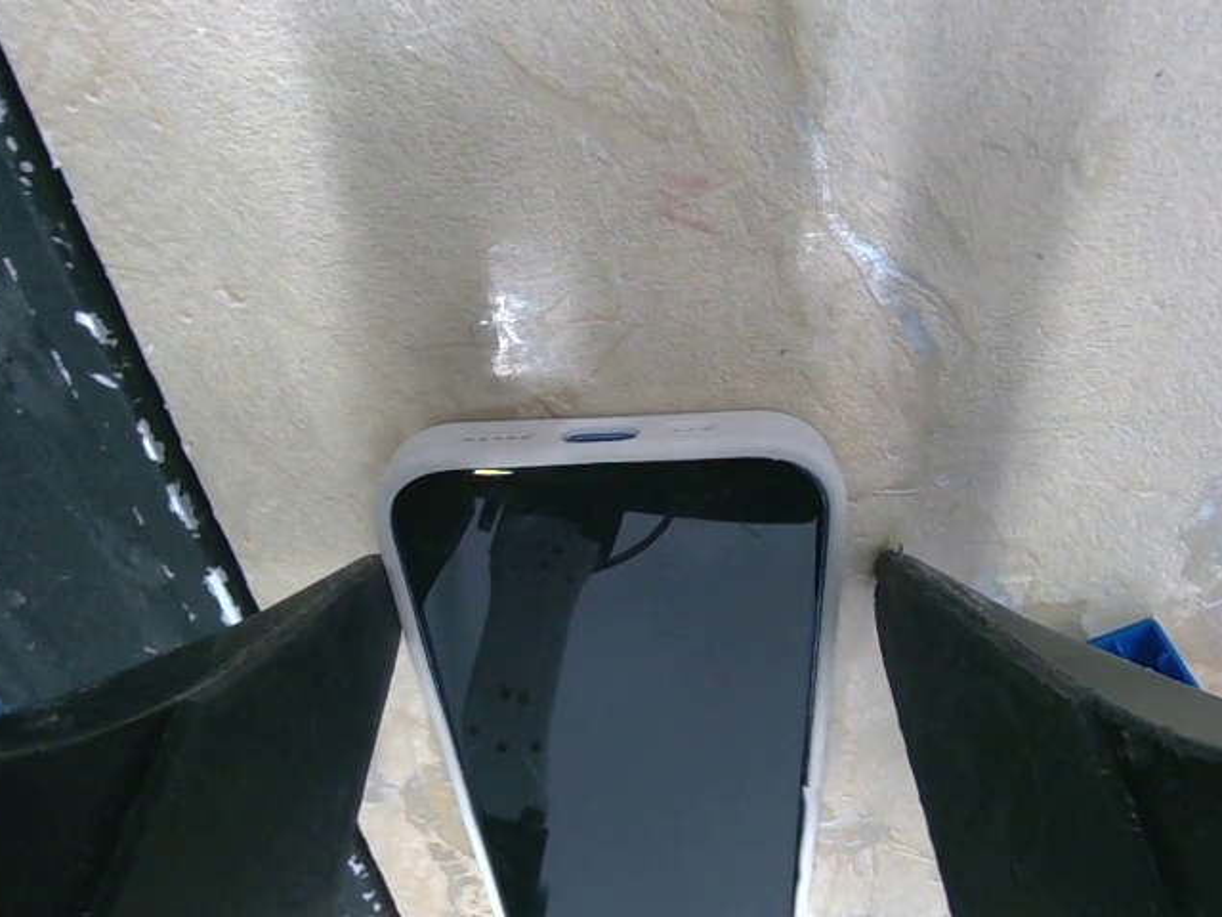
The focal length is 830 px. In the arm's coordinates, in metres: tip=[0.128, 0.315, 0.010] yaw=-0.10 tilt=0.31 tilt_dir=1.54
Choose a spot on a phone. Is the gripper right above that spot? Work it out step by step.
Phone: pixel (613, 549)
Spot straight below the gripper: (633, 616)
Offset right in the picture ≈ -0.003 m
Offset up in the picture ≈ 0.016 m
Picture right, in the arm's axes = (cos(yaw), sin(yaw)) = (cos(-0.10), sin(-0.10)) = (0.995, -0.100)
Picture up, in the arm's axes = (-sin(yaw), cos(yaw)) = (0.100, 0.995)
Move = offset right × picture right + offset up × picture up = -0.003 × (0.995, -0.100) + 0.016 × (0.100, 0.995) = (-0.001, 0.016) m
Target = tip + move = (0.128, 0.315) + (-0.001, 0.016) = (0.127, 0.331) m
Distance to move = √((-0.001)² + 0.016²) = 0.016 m
Lined up (within 0.02 m)? 0.016 < 0.02, so yes
